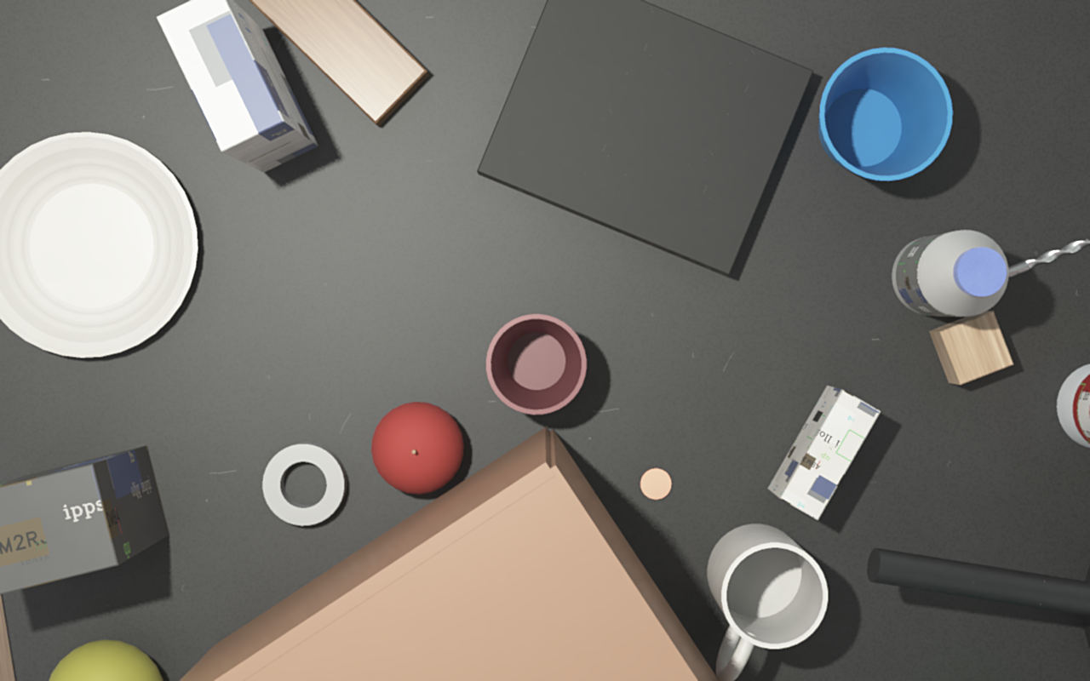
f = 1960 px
As seen in the photo, which lies farther from the camera: the box at <646, 125> or the surface at <508, 640>?
A: the box at <646, 125>
B: the surface at <508, 640>
Answer: A
What's the distance from my viewpoint to the mug at <763, 593>?
A: 2.0 feet
B: 3.0 feet
C: 1.4 feet
D: 4.4 feet
Answer: D
Where along the depth axis is the surface at <419, 431>, counting from the camera?
A: 4.3 feet
B: 1.6 feet
C: 2.6 feet
Answer: A
Please determine how far apart the box at <646, 125> and the mug at <763, 593> are.
A: 1.1 feet
B: 2.0 feet
C: 7.2 feet
D: 3.8 feet
Answer: A
Quick one: depth of the surface at <6, 306>?
A: 6.2 feet
B: 8.8 feet
C: 3.1 feet
D: 4.4 feet
Answer: D
Please report the distance between the lens and the surface at <611, 211>.
A: 2.4 feet
B: 4.3 feet
C: 1.4 feet
Answer: B
